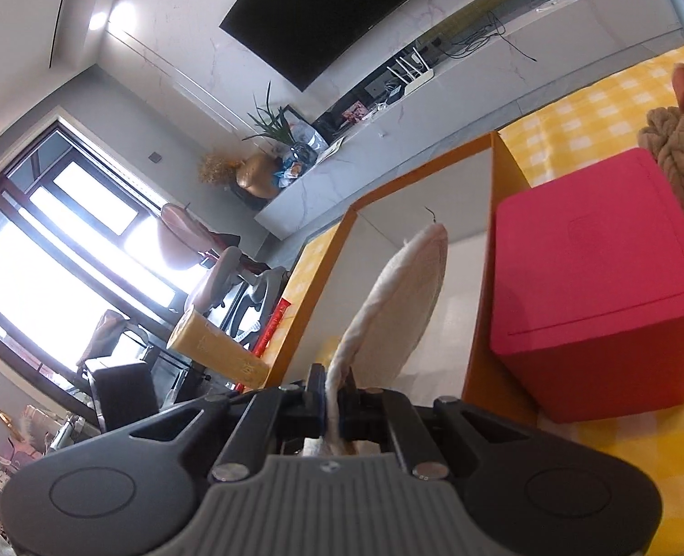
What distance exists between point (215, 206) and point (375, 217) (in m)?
2.456

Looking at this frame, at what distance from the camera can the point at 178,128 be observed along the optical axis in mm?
2398

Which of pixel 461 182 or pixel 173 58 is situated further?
pixel 173 58

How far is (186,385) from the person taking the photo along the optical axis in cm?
201.0

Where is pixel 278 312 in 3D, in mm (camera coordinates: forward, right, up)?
(675, -127, -69)

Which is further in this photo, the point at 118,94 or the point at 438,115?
the point at 118,94

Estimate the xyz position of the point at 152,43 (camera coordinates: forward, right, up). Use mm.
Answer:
(1746, -1350, 1724)

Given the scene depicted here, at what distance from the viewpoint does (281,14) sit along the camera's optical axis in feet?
4.606

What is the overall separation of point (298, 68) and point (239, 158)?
99.3cm

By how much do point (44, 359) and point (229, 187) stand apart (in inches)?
75.08

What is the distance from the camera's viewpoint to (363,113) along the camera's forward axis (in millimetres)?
1917

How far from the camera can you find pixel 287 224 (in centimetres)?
255.4

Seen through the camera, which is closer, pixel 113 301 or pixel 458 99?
pixel 458 99

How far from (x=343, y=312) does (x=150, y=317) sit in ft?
7.303

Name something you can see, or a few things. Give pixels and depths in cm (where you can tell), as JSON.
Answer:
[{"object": "red cube-shaped box", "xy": [596, 305], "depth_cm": 11.8}, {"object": "beige knotted rope toy", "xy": [678, 154]}]

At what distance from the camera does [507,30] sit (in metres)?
1.109

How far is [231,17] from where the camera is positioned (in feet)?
4.778

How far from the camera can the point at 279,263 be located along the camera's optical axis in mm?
2412
